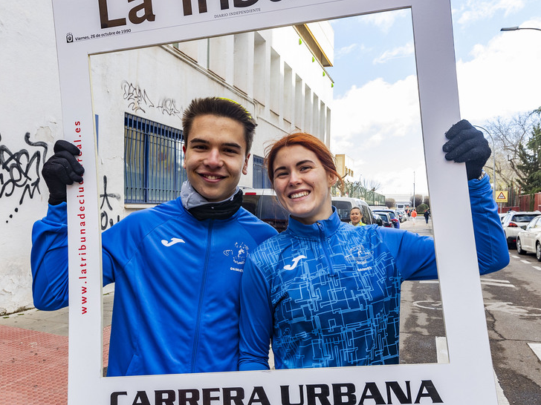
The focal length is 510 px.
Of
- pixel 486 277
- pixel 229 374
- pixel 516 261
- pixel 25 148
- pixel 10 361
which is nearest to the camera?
pixel 229 374

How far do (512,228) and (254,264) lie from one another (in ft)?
73.9

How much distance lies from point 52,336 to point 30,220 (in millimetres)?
1978

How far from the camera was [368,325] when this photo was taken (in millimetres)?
1520

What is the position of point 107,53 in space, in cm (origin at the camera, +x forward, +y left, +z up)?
(158, 50, 46)

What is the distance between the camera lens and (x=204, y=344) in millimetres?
1563

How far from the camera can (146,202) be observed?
198 centimetres

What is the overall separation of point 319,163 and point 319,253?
29 centimetres

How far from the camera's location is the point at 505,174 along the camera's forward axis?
58806 mm

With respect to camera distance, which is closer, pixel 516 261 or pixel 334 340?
pixel 334 340

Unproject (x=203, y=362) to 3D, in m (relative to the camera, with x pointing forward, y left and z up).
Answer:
(1.55, 0.20, -0.49)

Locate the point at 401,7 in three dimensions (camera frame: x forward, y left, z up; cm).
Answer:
(144, -36, 54)

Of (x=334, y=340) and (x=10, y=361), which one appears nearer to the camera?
(x=334, y=340)

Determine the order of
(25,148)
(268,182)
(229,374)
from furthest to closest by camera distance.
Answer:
(25,148) → (268,182) → (229,374)

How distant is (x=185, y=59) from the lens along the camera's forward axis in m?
1.74

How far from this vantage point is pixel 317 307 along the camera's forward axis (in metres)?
1.52

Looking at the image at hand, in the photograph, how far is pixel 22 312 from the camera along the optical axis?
7020 mm

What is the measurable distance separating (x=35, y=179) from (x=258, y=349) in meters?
6.60

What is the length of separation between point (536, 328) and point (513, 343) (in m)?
1.05

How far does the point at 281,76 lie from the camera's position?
188 centimetres

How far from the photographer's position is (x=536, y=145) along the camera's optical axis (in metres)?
52.2

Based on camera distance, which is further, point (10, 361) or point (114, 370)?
point (10, 361)

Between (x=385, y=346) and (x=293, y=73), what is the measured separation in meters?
1.06
